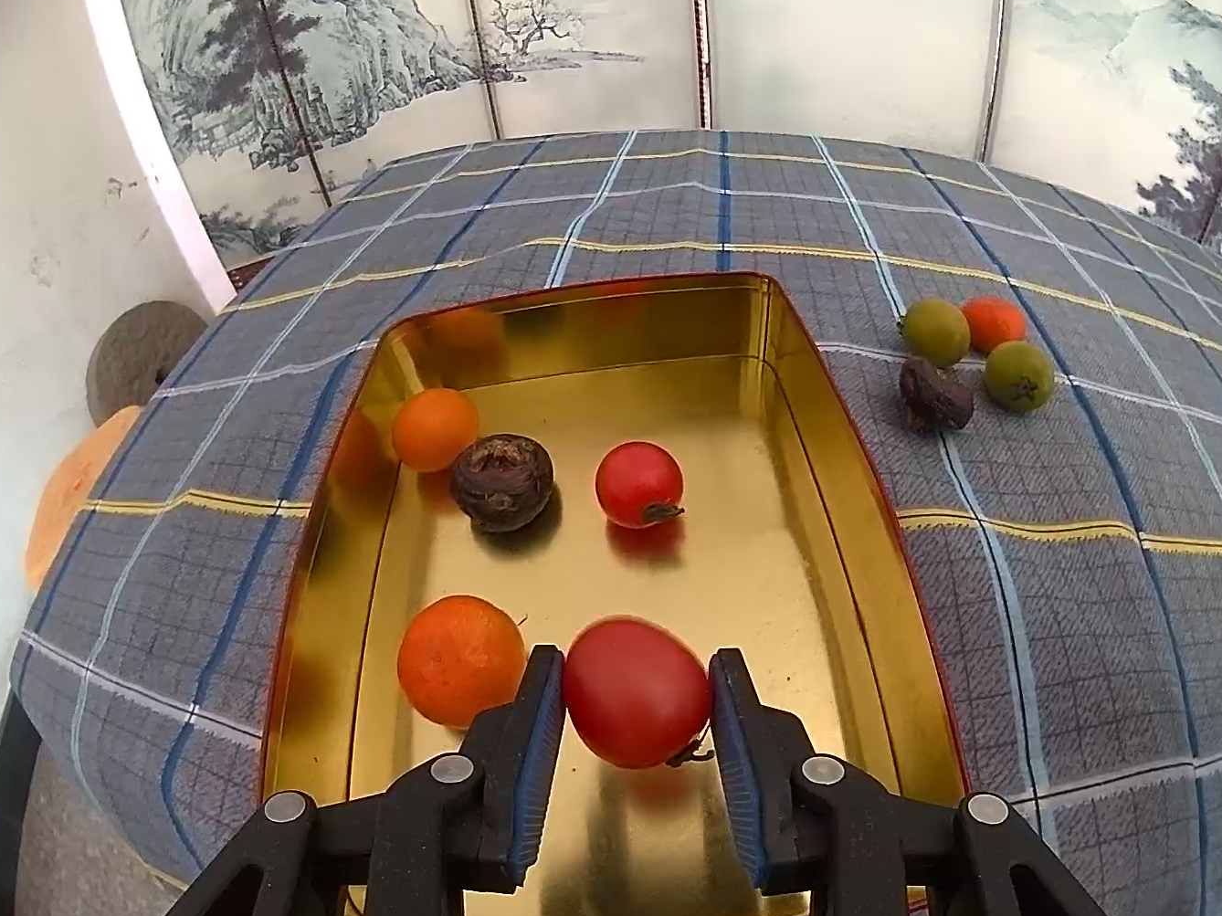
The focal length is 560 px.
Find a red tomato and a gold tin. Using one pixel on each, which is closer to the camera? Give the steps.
Red tomato: at (636, 695), depth ≈ 10.2 cm
Gold tin: at (850, 483), depth ≈ 17.5 cm
Comparison: 10.2 < 17.5
Closer: red tomato
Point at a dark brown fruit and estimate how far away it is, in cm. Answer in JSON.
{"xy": [934, 394], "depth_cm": 20.6}
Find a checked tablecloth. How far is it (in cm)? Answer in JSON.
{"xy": [1088, 629], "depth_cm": 15.7}
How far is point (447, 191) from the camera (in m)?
0.467
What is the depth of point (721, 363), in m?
0.257
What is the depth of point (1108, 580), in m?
0.171
